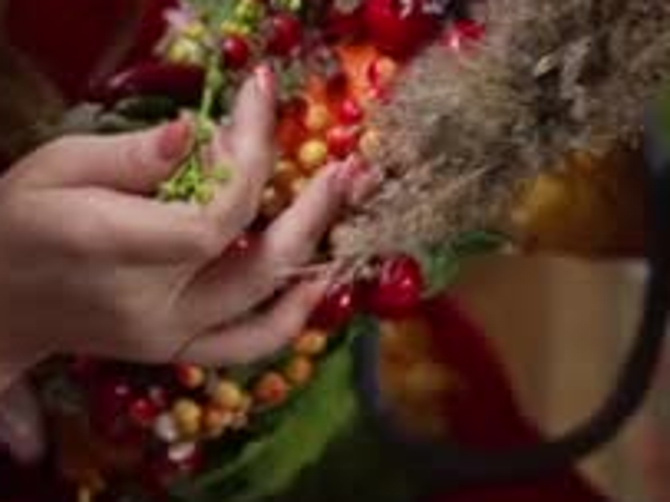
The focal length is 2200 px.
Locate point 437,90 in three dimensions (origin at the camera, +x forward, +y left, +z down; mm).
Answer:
(617, -29, -45)

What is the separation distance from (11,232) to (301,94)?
10cm

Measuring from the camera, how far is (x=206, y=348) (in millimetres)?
680

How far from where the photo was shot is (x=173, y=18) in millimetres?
745

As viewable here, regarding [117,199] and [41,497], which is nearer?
[117,199]

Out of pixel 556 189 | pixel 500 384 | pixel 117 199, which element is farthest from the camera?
pixel 500 384

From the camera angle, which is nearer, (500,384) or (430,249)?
(430,249)

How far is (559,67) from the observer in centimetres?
62

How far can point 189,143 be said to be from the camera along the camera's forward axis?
65 centimetres

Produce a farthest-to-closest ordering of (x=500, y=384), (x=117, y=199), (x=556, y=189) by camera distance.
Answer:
(x=500, y=384) → (x=556, y=189) → (x=117, y=199)

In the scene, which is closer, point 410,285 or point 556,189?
point 410,285

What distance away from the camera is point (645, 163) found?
849 millimetres

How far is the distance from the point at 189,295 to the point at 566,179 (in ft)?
0.54

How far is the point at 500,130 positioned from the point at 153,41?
0.78ft

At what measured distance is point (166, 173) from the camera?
648 millimetres

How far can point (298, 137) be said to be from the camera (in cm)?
66

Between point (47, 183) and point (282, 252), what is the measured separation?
8 centimetres

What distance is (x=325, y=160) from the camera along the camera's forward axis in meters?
0.65

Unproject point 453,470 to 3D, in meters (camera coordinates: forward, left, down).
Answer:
(0.88, -0.05, 0.09)

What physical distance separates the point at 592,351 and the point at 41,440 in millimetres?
571

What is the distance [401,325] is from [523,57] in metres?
0.31

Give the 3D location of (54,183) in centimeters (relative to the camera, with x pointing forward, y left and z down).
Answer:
(66, 8, -2)

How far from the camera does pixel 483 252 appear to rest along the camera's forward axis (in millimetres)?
703
